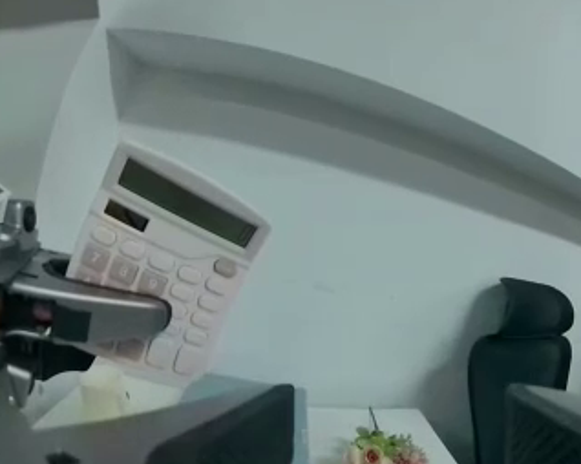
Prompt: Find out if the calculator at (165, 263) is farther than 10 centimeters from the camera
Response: yes

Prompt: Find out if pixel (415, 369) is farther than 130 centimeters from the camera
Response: no

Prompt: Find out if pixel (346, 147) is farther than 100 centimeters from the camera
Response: no

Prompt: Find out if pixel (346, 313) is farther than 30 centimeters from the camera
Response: yes

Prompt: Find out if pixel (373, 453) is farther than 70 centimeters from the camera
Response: no

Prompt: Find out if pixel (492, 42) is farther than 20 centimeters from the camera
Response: yes

